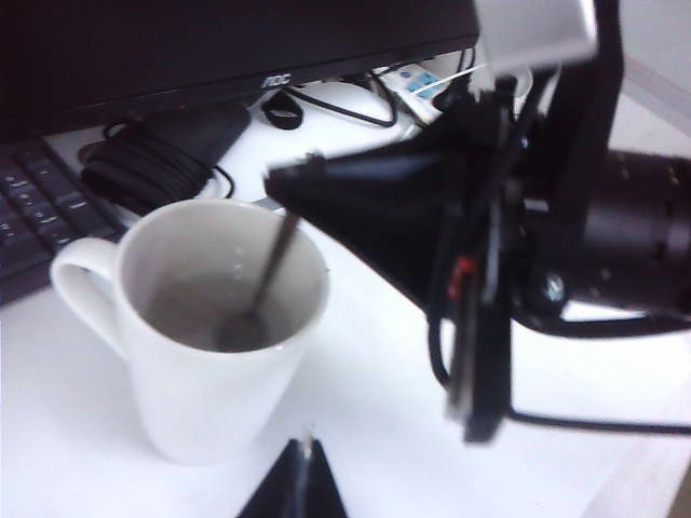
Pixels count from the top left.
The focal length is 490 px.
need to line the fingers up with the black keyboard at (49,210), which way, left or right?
Left
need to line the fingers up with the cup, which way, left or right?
Left
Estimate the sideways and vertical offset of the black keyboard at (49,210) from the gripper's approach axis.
0.179 m left, 0.040 m down
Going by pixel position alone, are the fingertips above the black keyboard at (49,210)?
No
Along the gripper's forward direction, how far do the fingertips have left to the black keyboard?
Approx. 0.211 m
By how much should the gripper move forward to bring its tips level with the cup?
Approx. 0.079 m
